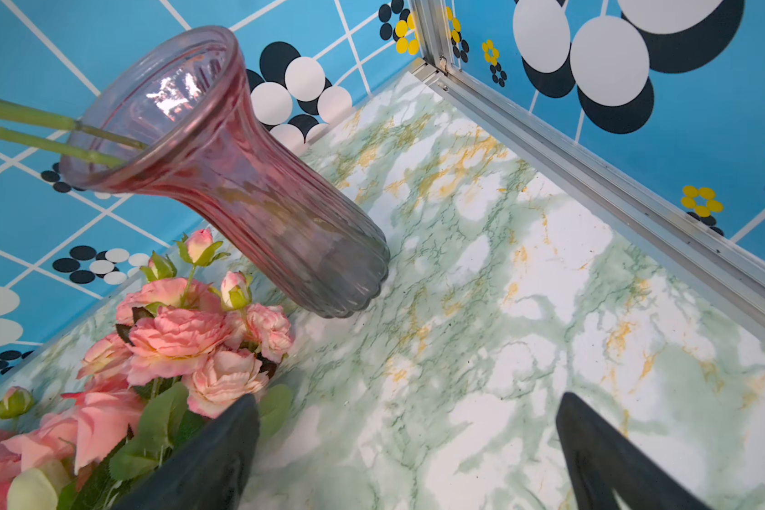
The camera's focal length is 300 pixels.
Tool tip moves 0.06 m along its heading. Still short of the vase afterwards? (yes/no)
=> Yes.
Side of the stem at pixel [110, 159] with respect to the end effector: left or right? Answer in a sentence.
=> It's left for the stem at pixel [110, 159].
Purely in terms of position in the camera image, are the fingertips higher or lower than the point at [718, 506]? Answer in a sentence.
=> In the camera image, the fingertips appear higher than the point at [718, 506].
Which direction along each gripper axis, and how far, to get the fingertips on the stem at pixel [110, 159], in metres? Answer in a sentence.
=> You'd move 0.131 m left, 0.055 m up and 0.073 m forward.
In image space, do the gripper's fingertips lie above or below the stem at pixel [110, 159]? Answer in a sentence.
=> In the picture, the gripper's fingertips are below the stem at pixel [110, 159].
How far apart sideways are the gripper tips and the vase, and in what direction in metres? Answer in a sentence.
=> It's 0.091 m left.
